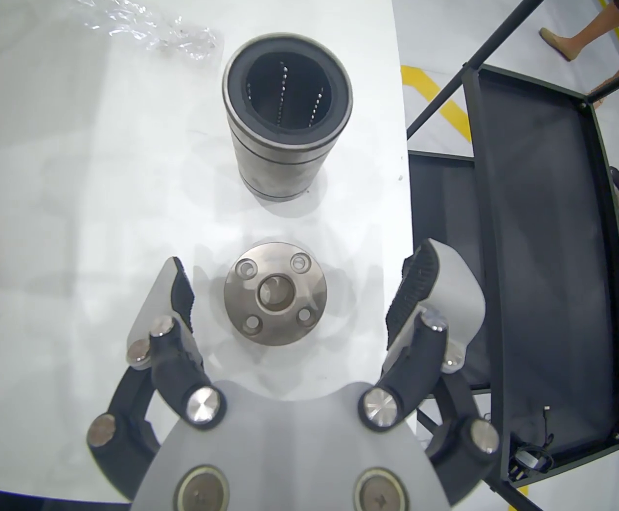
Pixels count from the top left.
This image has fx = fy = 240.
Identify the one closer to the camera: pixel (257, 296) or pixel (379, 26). pixel (257, 296)
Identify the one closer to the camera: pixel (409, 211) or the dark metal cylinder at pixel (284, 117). the dark metal cylinder at pixel (284, 117)
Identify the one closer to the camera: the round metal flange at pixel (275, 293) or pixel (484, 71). the round metal flange at pixel (275, 293)
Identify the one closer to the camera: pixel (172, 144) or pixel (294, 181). pixel (294, 181)
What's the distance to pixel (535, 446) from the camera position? 365mm
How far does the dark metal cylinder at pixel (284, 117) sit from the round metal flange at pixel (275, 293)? 98mm
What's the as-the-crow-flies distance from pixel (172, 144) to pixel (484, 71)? 615mm
